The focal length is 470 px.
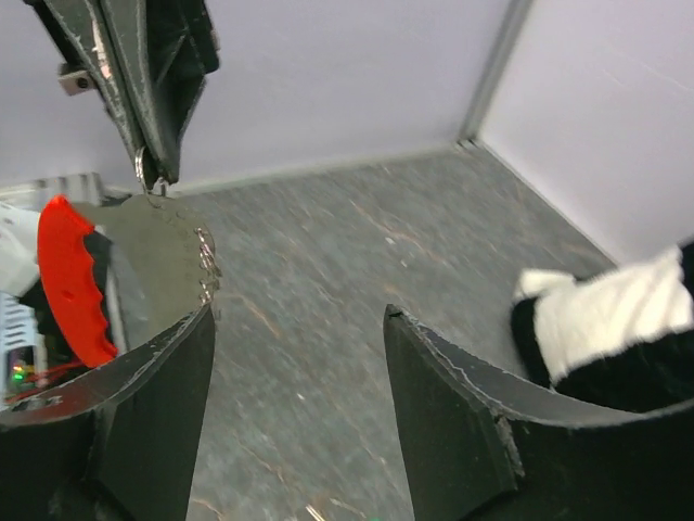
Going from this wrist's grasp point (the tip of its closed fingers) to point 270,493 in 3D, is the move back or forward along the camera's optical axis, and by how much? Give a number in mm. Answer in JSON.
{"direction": "forward", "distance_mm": 279}

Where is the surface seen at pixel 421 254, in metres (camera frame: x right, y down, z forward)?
(0.105, -0.009, 0.690)

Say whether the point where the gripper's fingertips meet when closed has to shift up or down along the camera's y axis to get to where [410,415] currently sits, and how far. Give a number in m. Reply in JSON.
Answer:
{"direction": "down", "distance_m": 0.020}

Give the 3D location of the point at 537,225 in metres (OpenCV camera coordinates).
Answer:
(0.305, -0.057, 0.788)

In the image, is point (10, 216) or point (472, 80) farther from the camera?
point (472, 80)

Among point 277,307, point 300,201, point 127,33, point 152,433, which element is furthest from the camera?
point 300,201

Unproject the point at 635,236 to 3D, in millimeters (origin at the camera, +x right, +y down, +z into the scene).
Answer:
(432, -37, 743)

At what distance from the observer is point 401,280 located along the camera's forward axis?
2.121ft

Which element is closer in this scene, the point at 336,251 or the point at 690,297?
the point at 690,297

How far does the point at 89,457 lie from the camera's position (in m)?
0.060

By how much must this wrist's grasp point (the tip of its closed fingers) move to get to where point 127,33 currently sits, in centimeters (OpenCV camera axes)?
(-6.5, -10.0, 1.5)

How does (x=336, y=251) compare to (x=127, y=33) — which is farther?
(x=336, y=251)

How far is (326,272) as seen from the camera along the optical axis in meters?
0.633

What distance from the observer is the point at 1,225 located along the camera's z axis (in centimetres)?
36.0

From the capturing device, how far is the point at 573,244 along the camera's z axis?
767 mm

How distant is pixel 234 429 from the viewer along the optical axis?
46.2cm

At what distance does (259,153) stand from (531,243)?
468mm

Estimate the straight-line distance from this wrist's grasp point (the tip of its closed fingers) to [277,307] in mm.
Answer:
437

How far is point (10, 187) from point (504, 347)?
2.361 feet

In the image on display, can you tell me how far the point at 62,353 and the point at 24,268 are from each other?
0.407 feet

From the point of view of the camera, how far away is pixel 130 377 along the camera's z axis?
3.37 inches

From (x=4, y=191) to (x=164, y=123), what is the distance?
0.620 meters

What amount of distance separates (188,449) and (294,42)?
2.280 ft

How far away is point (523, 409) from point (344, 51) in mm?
760

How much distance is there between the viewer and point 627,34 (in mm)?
699

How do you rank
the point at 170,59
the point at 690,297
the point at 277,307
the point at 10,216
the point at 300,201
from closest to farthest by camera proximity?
the point at 170,59 → the point at 10,216 → the point at 690,297 → the point at 277,307 → the point at 300,201

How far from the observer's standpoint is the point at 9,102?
571 mm
